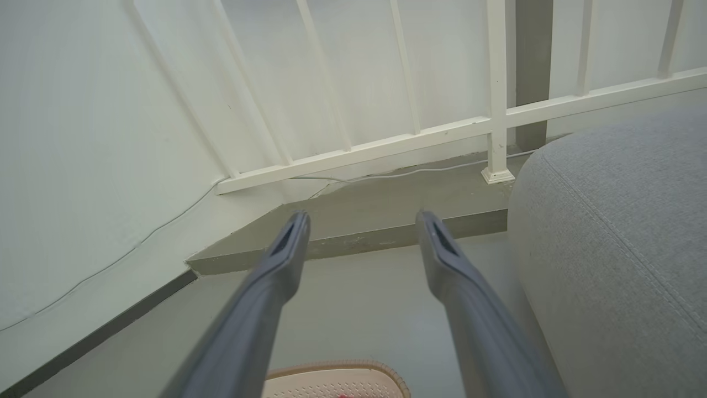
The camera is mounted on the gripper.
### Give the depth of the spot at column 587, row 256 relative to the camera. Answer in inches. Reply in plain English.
The z-distance from the camera to the spot at column 587, row 256 is 10.1 inches.

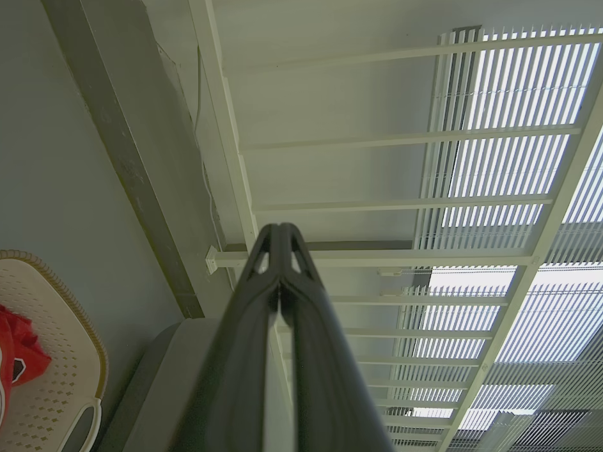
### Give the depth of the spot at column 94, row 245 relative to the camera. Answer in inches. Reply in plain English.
The z-distance from the camera to the spot at column 94, row 245 is 23.5 inches.

